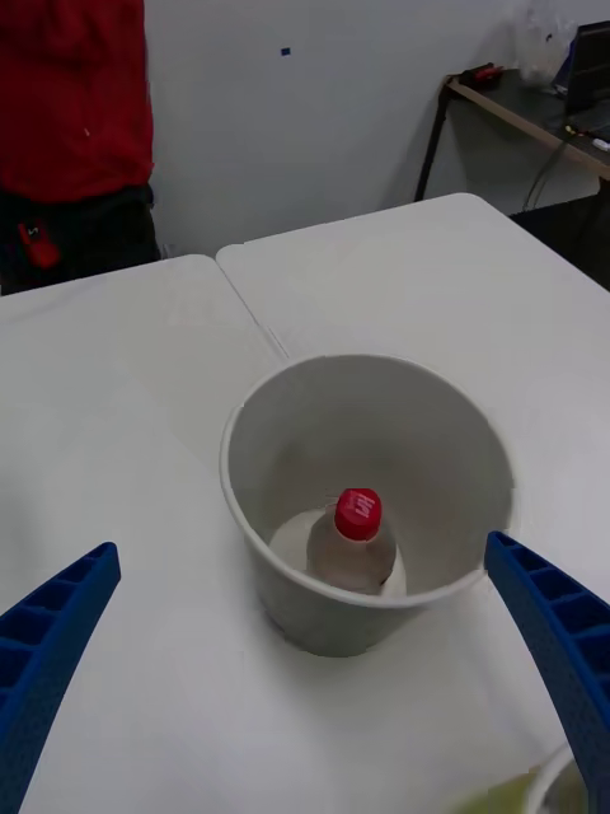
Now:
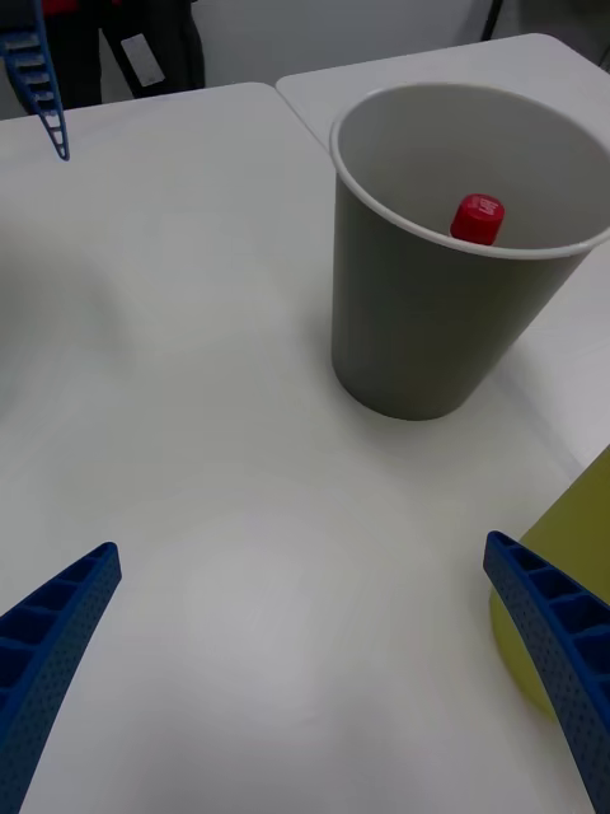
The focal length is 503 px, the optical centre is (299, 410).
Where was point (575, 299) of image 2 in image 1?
hidden
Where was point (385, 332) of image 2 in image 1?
[289, 611]
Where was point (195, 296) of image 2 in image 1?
[118, 514]
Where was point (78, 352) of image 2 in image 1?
out of view
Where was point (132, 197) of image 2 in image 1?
[64, 395]
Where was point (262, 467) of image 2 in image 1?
[176, 729]
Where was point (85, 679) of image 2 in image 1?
out of view
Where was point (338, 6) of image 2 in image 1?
[289, 143]
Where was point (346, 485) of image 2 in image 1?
[264, 745]
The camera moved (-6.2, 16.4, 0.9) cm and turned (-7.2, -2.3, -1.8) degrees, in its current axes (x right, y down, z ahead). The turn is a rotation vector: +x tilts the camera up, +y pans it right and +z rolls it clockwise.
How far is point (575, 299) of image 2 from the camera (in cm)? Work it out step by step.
Same point in image 1: hidden, so can't triangulate
Depth: about 59.1 cm
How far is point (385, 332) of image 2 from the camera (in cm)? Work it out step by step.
Same point in image 1: (289, 611)
Lens distortion: small
With the camera's turn undone = (289, 611) rotated by (7.2, 2.3, 1.8) degrees = (304, 541)
Disparity in y = 541 - 332 = 209 px
Pixels from centre = 541 - 410 = 131 px
Depth = (focal length * move down - pixels from centre * move ahead) / disparity = (503 * 16.4 - 131 * 0.9) / 209 = (8249.2 - 117.9) / 209 = 8131.3 / 209 = 38.9 cm
